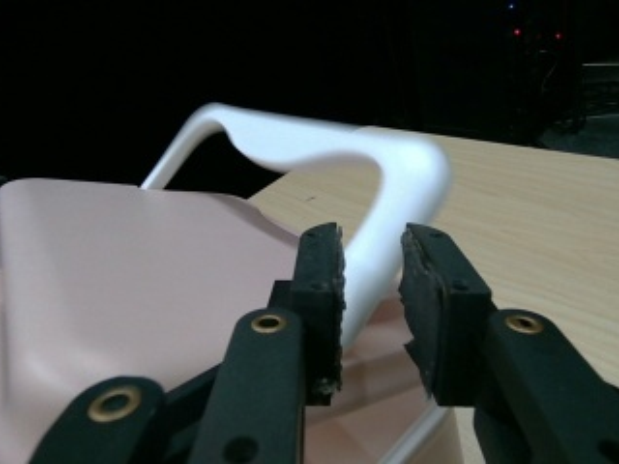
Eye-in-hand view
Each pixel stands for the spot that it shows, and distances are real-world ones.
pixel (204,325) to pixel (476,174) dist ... 0.482m
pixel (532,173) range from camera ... 0.487m
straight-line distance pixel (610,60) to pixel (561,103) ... 0.438m
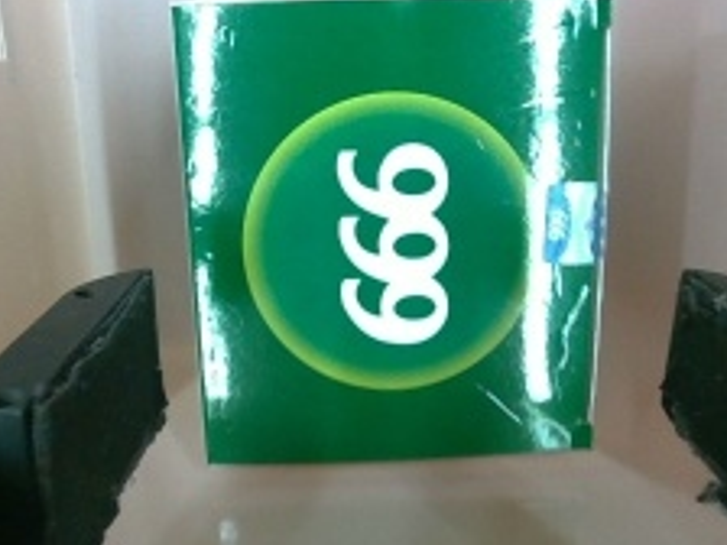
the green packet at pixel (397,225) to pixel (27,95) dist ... 0.123m
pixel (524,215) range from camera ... 0.128m
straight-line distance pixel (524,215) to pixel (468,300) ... 0.018m
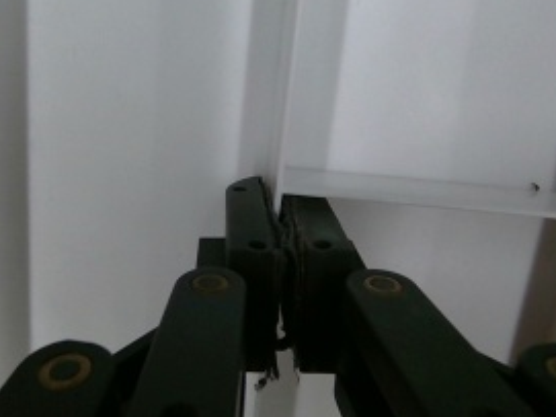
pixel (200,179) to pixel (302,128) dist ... 0.040m
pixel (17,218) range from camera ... 0.156m
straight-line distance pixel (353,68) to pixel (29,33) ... 0.106m
